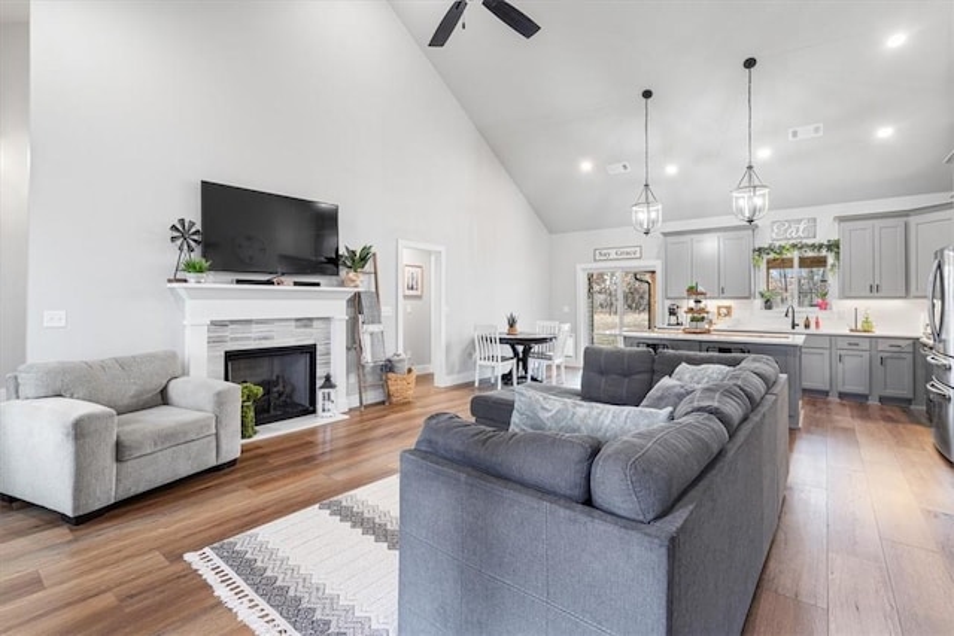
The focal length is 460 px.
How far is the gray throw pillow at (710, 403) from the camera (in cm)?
185.6
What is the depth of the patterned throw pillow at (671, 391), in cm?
252.7
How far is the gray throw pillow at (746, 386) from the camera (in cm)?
230.9
